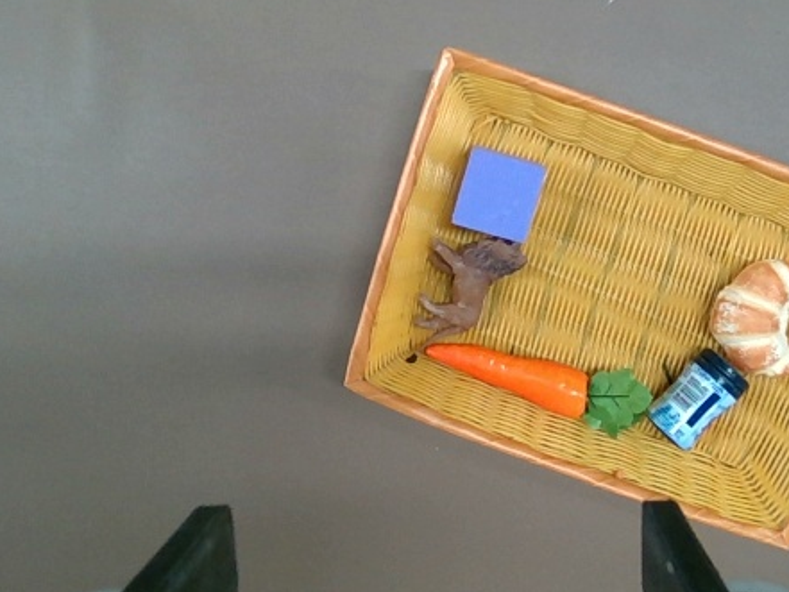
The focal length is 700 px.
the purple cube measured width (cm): 5.7
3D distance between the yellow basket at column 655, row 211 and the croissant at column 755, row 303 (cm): 10.9
